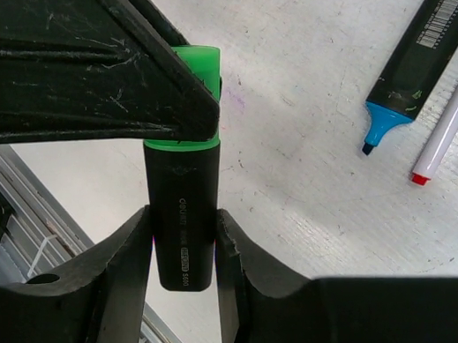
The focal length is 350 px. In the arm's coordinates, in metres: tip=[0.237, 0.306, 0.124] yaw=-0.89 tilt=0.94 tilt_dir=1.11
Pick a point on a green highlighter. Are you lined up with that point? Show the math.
Green highlighter: at (182, 168)
Going straight down, the gripper lands at: (184, 217)
Offset right in the image ≈ 0.012 m
Offset up in the image ≈ 0.021 m
Image right, in the arm's axes = (cos(yaw), sin(yaw)) = (cos(-0.89), sin(-0.89)) = (0.629, -0.777)
Image up, in the arm's axes = (-sin(yaw), cos(yaw)) = (0.777, 0.629)
Move = offset right × image right + offset up × image up = 0.012 × (0.629, -0.777) + 0.021 × (0.777, 0.629) = (0.024, 0.004) m
Target = tip + move = (0.237, 0.306) + (0.024, 0.004) = (0.261, 0.310) m
Length of the move = √(0.024² + 0.004²) = 0.024 m
Lined up (within 0.02 m)? 0.024 ≥ 0.02, so no
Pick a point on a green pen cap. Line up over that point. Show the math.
Green pen cap: at (201, 58)
Going straight down, the gripper lands at: (184, 217)
Offset right in the image ≈ 0.026 m
Offset up in the image ≈ 0.056 m
Image right, in the arm's axes = (cos(yaw), sin(yaw)) = (cos(-0.89), sin(-0.89)) = (0.629, -0.777)
Image up, in the arm's axes = (-sin(yaw), cos(yaw)) = (0.777, 0.629)
Move = offset right × image right + offset up × image up = 0.026 × (0.629, -0.777) + 0.056 × (0.777, 0.629) = (0.060, 0.015) m
Target = tip + move = (0.237, 0.306) + (0.060, 0.015) = (0.297, 0.321) m
Length of the move = √(0.060² + 0.015²) = 0.062 m
Lined up before the move (within 0.02 m)? 0.062 ≥ 0.02, so no
